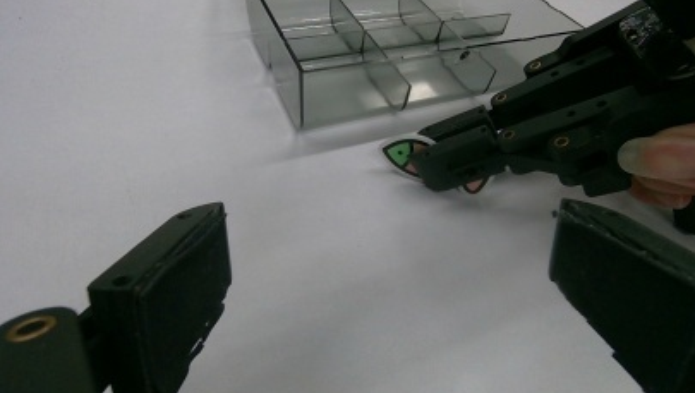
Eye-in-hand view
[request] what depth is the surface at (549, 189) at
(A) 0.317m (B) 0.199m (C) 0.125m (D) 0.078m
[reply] B
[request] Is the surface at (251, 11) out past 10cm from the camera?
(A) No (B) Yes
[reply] B
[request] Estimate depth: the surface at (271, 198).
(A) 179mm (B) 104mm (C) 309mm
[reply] A
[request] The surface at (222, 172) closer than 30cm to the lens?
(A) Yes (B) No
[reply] A
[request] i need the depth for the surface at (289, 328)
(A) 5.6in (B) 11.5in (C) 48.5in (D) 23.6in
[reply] A
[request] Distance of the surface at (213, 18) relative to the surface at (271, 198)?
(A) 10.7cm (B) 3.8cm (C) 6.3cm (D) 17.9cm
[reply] D
